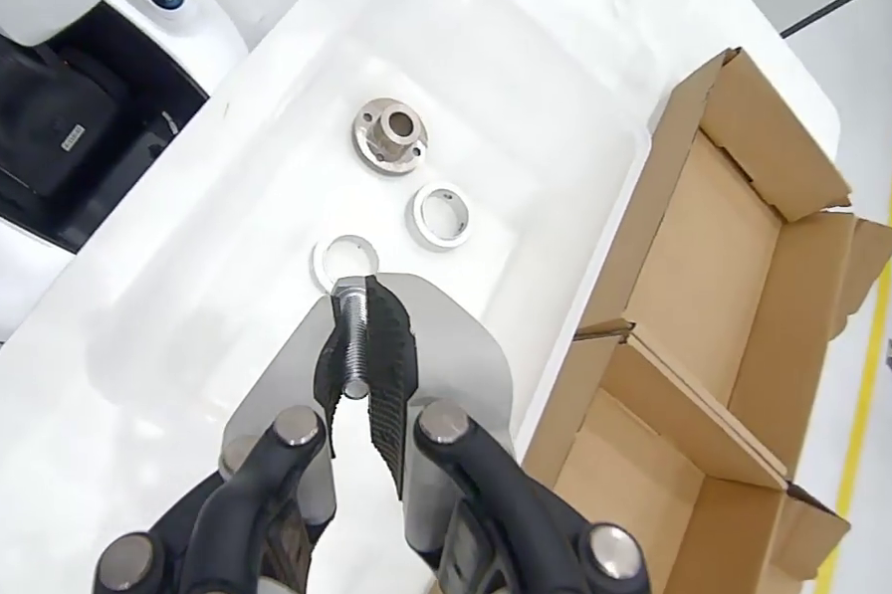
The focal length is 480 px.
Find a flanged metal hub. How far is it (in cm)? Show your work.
Location: (386, 138)
Endpoints: (356, 114), (422, 157)
Size in the image = √((422 − 356)² + (157 − 114)²) = 79 px
Actual size ≈ 5.4 cm
Distance = focal length × actual size / size in the image = 480 × 5.4 / 79 = 32.8 cm
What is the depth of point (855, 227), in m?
0.476
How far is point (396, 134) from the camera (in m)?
0.318
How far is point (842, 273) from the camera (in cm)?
44.2
